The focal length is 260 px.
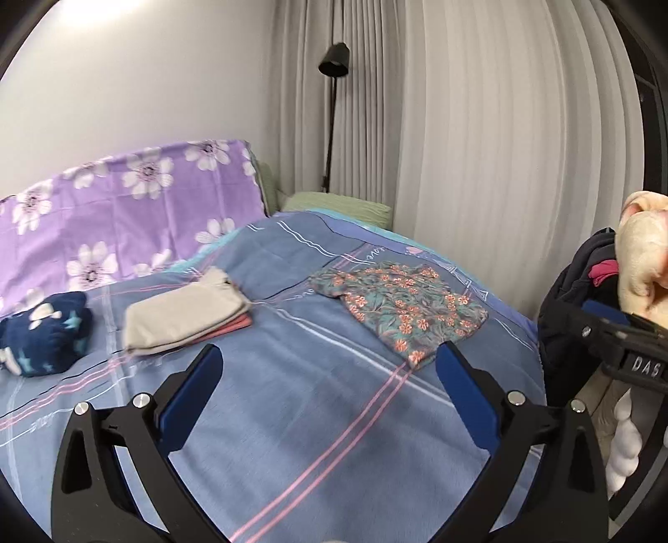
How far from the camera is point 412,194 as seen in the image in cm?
109.8

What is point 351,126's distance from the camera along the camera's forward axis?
1130 millimetres

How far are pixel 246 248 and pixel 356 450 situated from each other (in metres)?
0.680

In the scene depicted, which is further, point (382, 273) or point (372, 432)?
point (382, 273)

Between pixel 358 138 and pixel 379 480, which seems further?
pixel 358 138

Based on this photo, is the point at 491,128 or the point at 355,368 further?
the point at 491,128

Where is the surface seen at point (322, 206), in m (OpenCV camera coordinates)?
(-0.037, -0.293, 1.121)

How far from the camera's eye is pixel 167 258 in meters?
0.884

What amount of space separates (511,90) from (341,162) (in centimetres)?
91.9

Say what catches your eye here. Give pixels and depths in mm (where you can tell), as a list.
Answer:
- floral teal-and-orange garment (401, 307): 425 mm
- floor lamp (334, 63): 824 mm
- blue bedspread (317, 401): 286 mm
- folded beige garment (184, 311): 392 mm
- purple flowered cover (125, 209): 799 mm
- navy starred garment (46, 330)

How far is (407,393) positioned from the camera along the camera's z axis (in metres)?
0.296

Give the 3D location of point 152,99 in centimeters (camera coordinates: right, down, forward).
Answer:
(-93.3, -90.0, 85.9)

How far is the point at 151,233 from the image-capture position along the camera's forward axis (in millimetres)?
879

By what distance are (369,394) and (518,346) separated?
0.992 ft

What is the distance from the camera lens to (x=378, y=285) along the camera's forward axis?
494mm

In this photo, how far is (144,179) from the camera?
0.863 metres

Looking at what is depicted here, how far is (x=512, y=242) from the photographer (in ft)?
2.788

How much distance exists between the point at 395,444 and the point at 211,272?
46.7 cm
